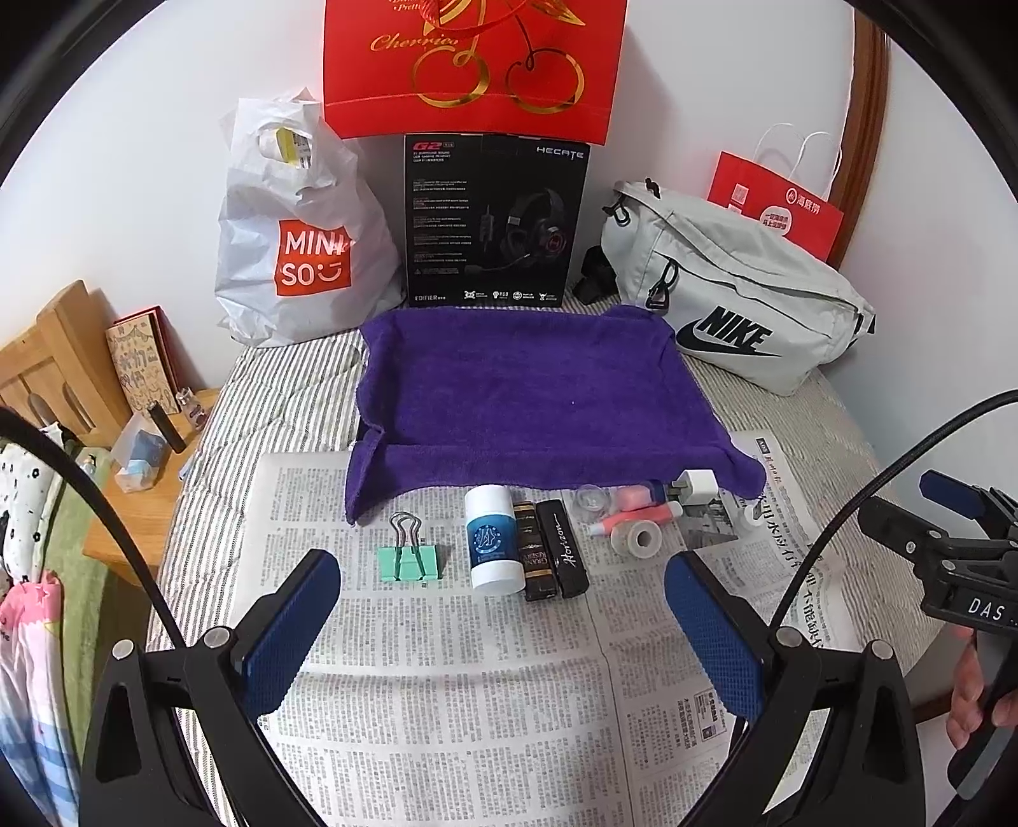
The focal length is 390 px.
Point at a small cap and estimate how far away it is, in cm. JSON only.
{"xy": [496, 578], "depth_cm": 24.0}
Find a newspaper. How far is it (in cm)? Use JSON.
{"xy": [432, 701], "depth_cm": 20.3}
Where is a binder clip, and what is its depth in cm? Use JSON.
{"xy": [408, 561], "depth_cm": 26.0}
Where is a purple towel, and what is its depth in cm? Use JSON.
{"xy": [464, 397], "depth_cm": 38.1}
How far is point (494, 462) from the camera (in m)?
0.30
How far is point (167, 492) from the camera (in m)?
0.46
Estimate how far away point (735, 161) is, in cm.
39.3
